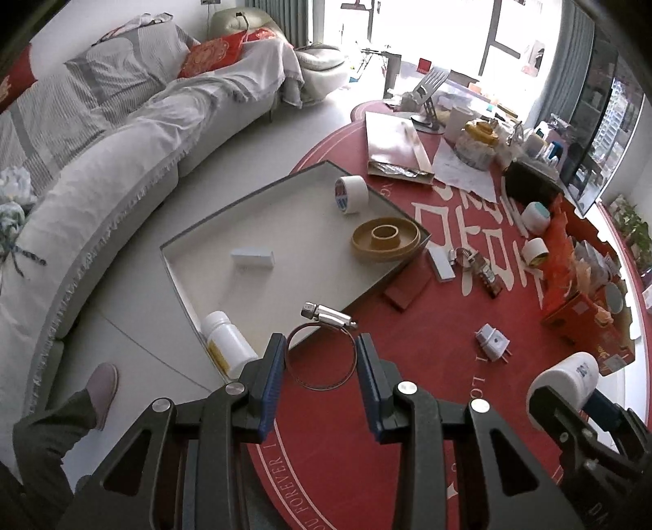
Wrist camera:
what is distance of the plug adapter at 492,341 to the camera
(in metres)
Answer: The depth is 0.236 m.
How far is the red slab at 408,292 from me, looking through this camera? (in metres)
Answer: 0.278 m from the camera.
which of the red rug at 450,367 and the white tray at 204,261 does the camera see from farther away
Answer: That would be the white tray.
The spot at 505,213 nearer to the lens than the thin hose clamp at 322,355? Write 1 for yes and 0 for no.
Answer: 0
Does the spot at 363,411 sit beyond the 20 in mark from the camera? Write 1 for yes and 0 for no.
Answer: 0
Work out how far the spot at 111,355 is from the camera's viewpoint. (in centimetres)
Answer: About 62.0 cm.
